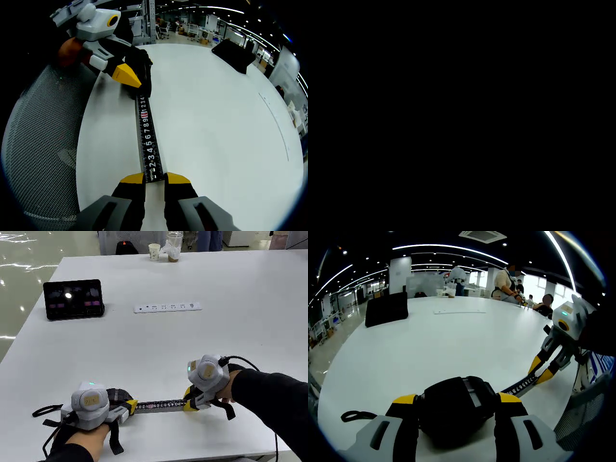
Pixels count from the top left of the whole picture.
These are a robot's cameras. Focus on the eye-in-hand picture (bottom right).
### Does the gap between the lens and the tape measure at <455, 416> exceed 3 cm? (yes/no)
Yes.

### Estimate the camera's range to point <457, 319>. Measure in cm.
44.3 cm.

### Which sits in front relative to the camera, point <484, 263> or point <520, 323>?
Point <520, 323>.

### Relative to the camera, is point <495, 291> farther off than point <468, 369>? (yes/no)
Yes.

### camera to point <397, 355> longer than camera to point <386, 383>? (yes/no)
Yes.

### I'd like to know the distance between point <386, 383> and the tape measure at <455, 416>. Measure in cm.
17.2 cm.

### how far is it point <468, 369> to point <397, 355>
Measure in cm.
17.9 cm.

